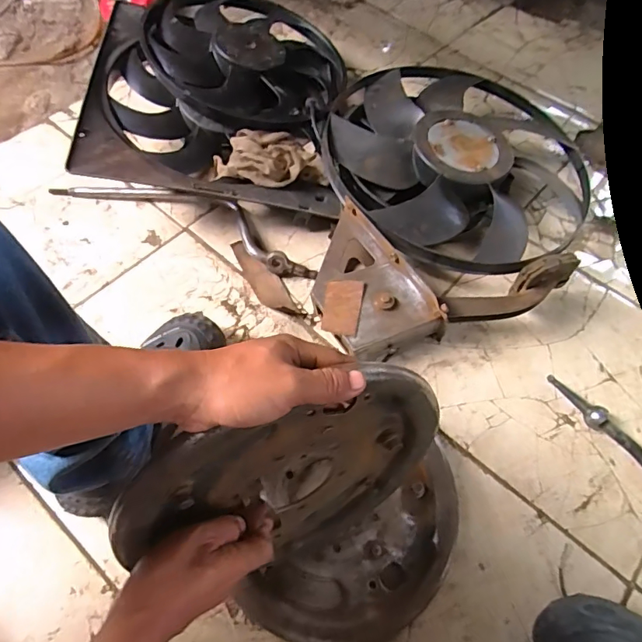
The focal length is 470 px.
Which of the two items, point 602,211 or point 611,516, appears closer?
point 611,516

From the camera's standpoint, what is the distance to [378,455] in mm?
470

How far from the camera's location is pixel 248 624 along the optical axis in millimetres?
526

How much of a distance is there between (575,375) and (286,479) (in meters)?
0.44

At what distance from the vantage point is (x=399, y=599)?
20.53 inches

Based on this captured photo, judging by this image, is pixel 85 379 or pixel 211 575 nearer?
pixel 85 379

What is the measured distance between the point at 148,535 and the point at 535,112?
3.047 feet

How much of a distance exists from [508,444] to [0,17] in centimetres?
131.5

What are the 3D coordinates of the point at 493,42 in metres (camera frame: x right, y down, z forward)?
(0.374, -0.605, 1.023)

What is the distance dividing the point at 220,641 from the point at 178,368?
401 millimetres

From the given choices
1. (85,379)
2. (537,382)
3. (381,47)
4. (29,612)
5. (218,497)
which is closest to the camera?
(85,379)

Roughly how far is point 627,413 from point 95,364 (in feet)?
2.24

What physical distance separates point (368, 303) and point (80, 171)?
440mm

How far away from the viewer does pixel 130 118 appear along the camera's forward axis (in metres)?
0.76

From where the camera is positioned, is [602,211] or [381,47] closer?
[602,211]

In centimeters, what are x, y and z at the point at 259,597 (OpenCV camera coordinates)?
(-6.6, 30.0, 51.1)

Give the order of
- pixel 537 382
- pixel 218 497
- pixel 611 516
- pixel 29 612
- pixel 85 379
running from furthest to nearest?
pixel 537 382 → pixel 611 516 → pixel 29 612 → pixel 218 497 → pixel 85 379

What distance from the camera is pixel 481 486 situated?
606 mm

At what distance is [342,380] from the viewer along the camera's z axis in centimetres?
31.9

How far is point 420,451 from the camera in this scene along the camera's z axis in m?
0.47

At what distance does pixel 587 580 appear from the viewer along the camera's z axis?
0.55m

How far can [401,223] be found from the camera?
0.70 metres

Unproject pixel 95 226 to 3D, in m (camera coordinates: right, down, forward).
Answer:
(-0.370, -0.155, 0.776)
